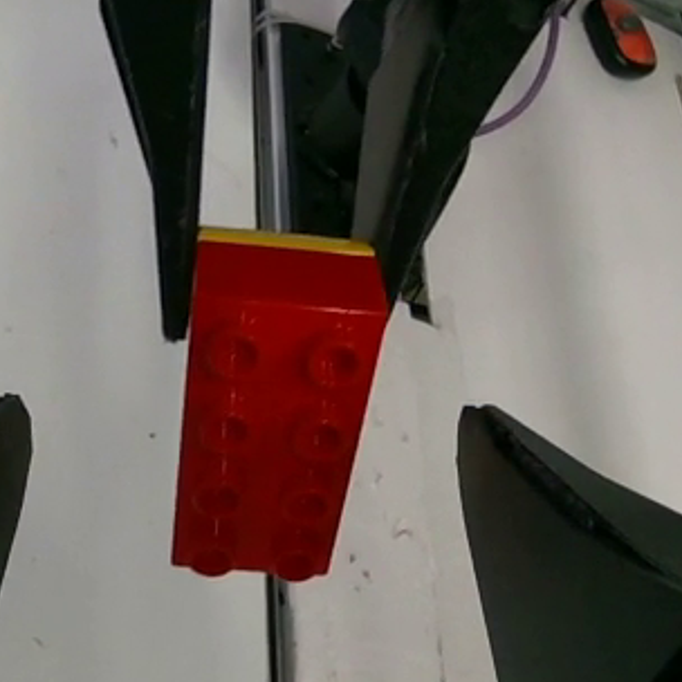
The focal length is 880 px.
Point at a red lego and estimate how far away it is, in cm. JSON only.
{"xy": [290, 308], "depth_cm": 14.1}
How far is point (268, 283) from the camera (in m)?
0.145
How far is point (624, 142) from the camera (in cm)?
77.4
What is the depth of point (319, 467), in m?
0.157
